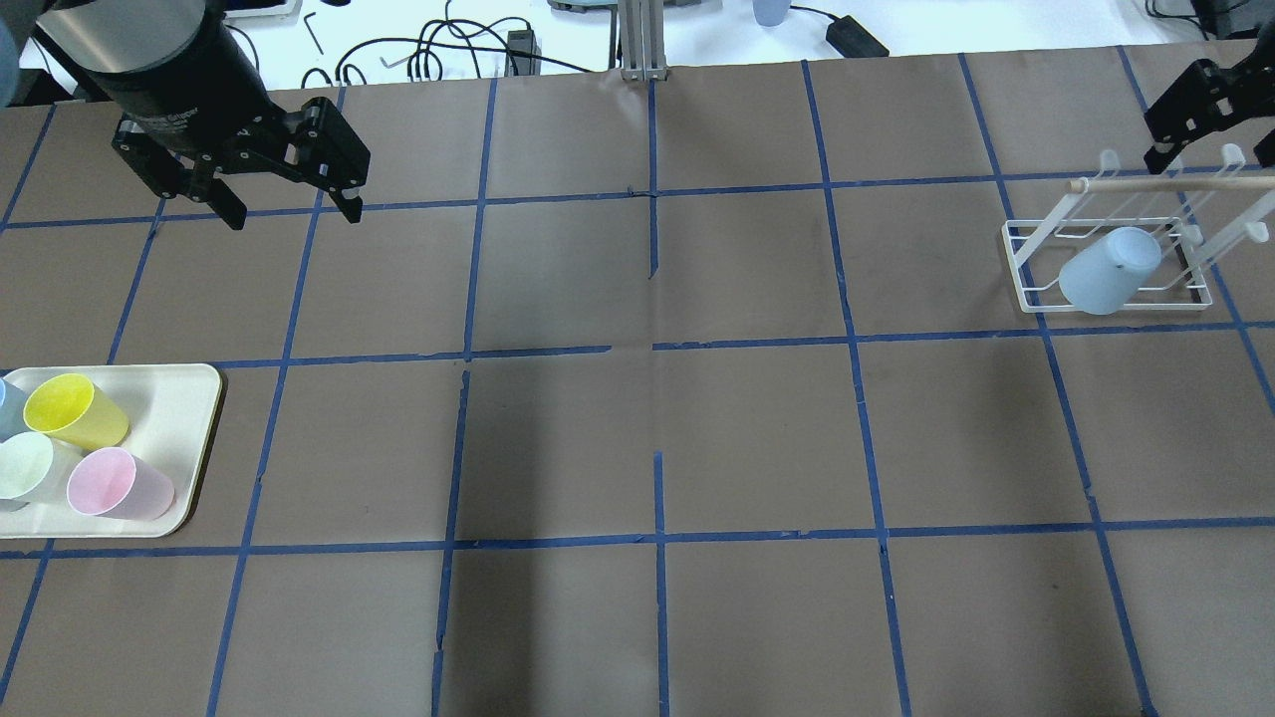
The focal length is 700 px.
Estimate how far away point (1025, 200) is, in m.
0.943
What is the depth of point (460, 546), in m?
0.796
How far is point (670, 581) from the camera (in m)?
0.766
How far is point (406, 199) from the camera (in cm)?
99.7
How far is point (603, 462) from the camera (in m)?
0.826
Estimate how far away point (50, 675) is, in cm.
75.9
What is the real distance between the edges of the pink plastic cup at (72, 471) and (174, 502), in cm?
10.5
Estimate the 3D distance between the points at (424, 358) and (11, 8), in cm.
65.0
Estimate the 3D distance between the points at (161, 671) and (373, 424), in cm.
33.8
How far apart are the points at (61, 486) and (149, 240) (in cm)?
38.9
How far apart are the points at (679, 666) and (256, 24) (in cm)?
132.5
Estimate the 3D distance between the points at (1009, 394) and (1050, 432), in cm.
6.0
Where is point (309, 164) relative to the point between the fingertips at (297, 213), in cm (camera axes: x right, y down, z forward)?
3.9, -2.0, -6.2
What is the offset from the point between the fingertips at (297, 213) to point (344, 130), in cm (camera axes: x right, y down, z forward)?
6.6, -4.0, -7.1
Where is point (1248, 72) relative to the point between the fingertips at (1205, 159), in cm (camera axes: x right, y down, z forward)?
-4.3, -3.7, -9.1
